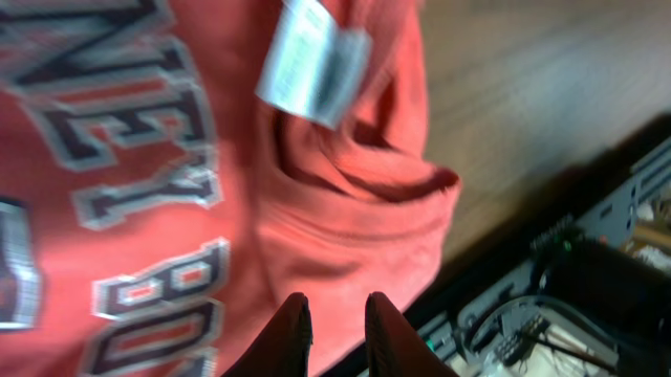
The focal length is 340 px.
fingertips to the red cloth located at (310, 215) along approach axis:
6 centimeters.
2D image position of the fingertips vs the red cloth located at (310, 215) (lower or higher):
Lower.
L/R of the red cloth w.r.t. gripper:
Left.
